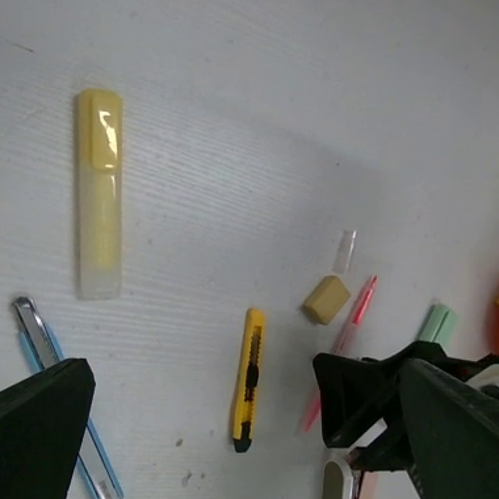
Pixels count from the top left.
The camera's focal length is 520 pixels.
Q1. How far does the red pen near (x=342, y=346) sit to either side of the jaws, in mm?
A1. 68 millimeters to the right

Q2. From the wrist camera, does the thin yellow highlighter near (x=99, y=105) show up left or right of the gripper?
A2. left

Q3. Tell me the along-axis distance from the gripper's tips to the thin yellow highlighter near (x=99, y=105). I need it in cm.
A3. about 18.8 centimeters

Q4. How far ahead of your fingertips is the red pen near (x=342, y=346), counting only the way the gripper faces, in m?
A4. about 0.156 meters

